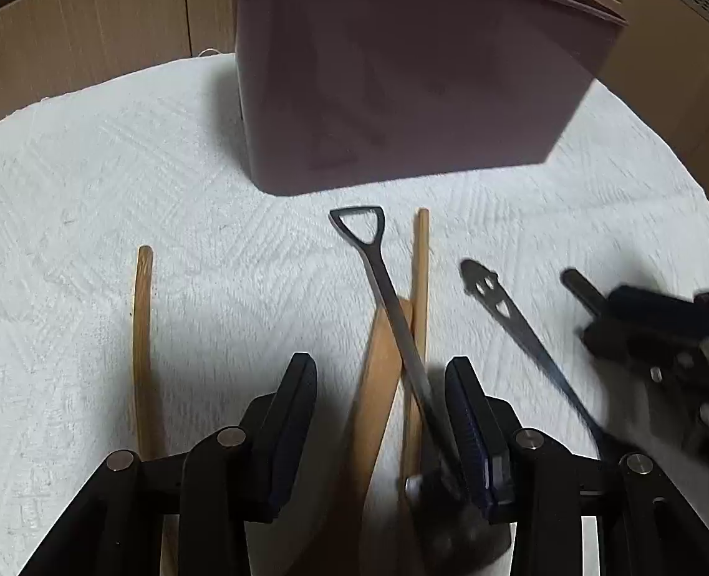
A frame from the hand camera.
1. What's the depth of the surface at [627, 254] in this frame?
That's 17.5 cm.
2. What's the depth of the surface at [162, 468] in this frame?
That's 7.3 cm.
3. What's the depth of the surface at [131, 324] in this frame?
That's 12.9 cm.
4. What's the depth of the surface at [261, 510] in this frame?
That's 6.7 cm.
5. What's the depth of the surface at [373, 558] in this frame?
That's 9.9 cm.
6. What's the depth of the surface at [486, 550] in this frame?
That's 10.1 cm.
